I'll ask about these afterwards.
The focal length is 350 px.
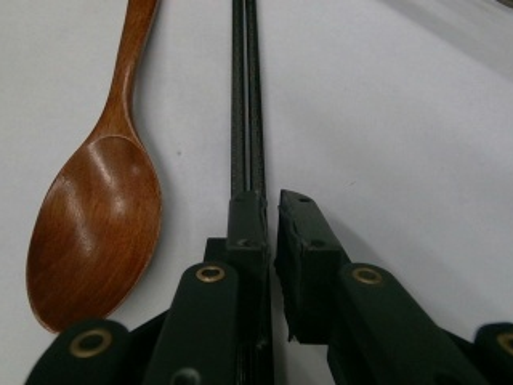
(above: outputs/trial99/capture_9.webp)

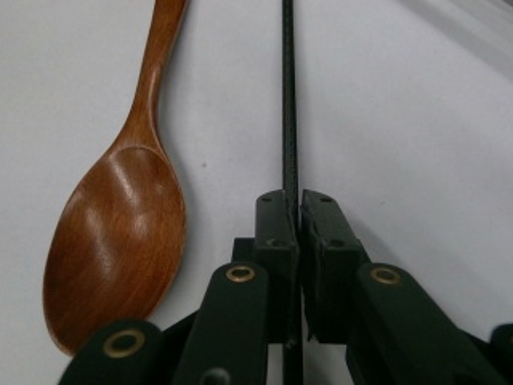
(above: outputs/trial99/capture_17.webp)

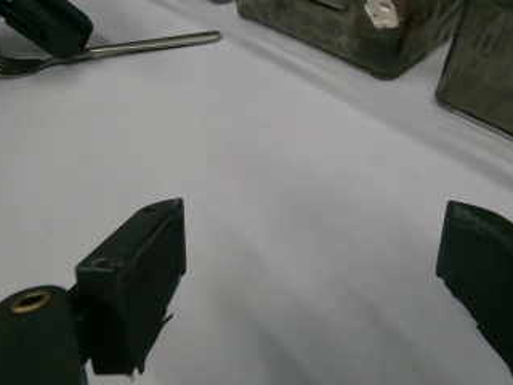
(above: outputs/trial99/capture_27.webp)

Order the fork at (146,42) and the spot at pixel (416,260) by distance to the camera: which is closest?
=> The nearer one is the spot at pixel (416,260).
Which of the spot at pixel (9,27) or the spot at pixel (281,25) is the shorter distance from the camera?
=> Pretty sure it's the spot at pixel (281,25).
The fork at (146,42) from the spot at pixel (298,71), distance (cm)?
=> Close to 11.8 cm.
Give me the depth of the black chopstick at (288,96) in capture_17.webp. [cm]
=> Looks like 12.9 cm.
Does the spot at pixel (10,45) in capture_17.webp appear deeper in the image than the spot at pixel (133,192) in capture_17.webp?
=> Yes
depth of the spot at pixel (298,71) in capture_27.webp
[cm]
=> It's about 21.9 cm away.
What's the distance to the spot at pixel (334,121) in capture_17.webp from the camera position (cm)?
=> Looks like 12.7 cm.
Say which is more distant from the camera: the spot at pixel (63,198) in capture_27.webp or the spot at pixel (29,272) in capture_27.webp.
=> The spot at pixel (63,198) in capture_27.webp is further.
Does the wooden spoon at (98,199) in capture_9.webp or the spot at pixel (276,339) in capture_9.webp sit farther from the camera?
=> The wooden spoon at (98,199) in capture_9.webp sits farther back.
